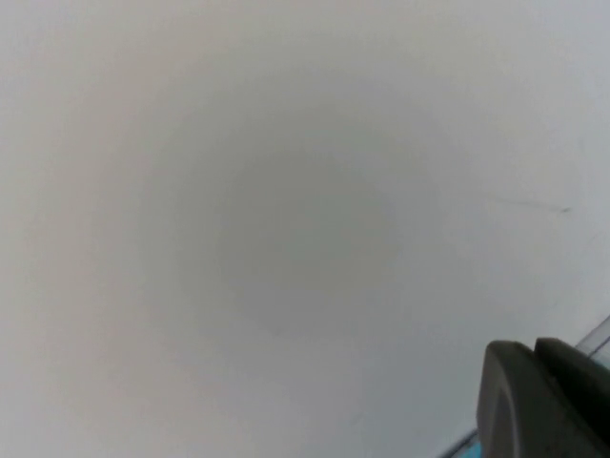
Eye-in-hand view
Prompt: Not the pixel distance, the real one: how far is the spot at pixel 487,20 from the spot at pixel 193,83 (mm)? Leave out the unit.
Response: 214

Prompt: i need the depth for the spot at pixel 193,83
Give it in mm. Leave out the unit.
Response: 336

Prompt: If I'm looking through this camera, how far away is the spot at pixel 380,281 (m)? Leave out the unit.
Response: 0.429

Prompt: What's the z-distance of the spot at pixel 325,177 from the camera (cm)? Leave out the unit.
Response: 38.7

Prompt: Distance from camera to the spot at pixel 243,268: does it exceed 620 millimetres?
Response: No

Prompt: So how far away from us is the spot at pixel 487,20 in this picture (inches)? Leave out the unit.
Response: 16.1

